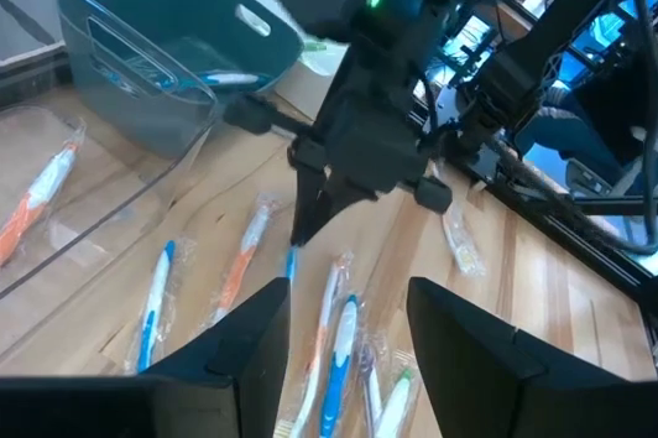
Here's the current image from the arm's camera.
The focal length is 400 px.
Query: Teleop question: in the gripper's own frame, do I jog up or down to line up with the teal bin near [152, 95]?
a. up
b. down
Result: a.
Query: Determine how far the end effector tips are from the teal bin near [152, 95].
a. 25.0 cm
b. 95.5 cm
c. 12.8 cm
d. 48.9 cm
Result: a.
